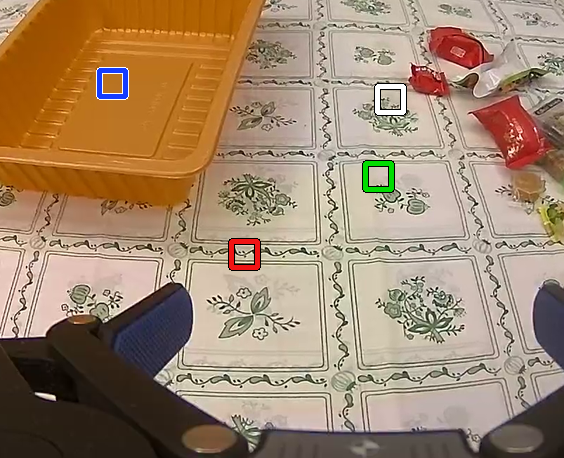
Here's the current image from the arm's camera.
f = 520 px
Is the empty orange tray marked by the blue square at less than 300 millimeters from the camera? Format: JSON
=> {"estimate": false}
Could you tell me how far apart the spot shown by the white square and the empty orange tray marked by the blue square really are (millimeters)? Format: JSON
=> {"estimate_mm": 246}
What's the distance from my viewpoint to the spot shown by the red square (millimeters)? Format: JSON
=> {"estimate_mm": 334}
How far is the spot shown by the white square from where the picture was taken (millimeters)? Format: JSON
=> {"estimate_mm": 425}
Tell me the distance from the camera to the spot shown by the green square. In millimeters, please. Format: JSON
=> {"estimate_mm": 372}
